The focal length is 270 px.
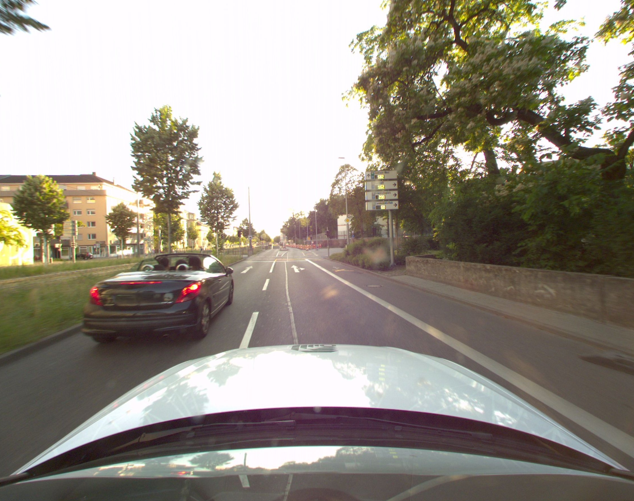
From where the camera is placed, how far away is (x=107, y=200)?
201ft

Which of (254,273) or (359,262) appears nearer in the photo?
(254,273)

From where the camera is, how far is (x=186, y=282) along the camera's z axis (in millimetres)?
4042

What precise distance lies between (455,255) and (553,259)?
2.62 m

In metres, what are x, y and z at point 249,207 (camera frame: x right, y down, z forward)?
(-9.86, -6.21, 39.39)

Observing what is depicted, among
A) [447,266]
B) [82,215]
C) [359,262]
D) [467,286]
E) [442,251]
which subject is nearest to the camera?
[467,286]

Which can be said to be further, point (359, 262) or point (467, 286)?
point (359, 262)

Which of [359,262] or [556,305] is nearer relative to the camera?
[556,305]

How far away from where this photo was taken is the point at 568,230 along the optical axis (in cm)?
776

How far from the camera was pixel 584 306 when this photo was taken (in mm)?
5046

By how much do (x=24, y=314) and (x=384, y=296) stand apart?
817 cm

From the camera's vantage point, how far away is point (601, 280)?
15.7ft

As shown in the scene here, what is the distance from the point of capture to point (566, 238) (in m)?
7.77

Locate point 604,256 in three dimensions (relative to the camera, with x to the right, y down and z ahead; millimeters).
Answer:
(6396, 122, 6267)

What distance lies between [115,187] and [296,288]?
76844 mm

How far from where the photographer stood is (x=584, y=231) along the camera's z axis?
24.4 feet

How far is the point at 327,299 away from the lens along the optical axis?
752 centimetres

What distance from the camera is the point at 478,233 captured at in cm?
899

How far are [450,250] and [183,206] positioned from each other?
463 inches

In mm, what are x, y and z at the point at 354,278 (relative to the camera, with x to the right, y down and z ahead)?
(1666, 1209, 12234)

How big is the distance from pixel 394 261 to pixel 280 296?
10.6 m

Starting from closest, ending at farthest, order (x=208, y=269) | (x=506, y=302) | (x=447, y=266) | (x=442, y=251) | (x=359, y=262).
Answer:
(x=208, y=269), (x=506, y=302), (x=447, y=266), (x=442, y=251), (x=359, y=262)

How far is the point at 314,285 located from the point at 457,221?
18.3ft
